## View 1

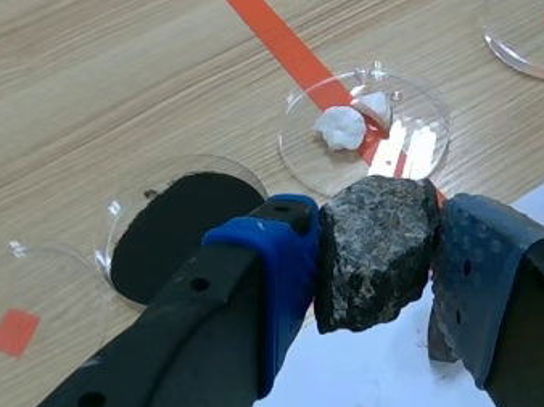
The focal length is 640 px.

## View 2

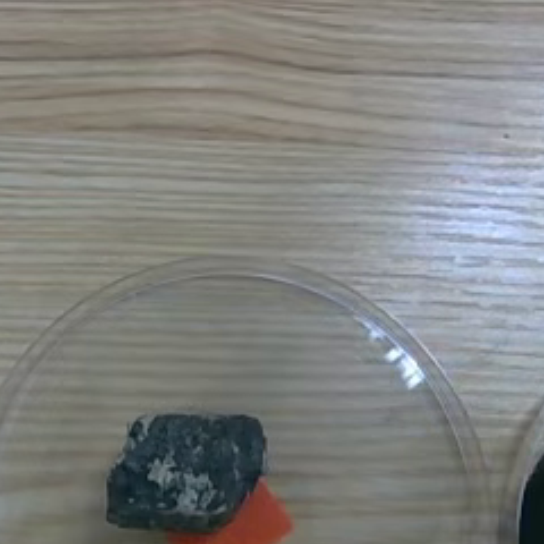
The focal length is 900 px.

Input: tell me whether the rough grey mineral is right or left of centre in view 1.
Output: right
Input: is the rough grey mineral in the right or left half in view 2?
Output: left
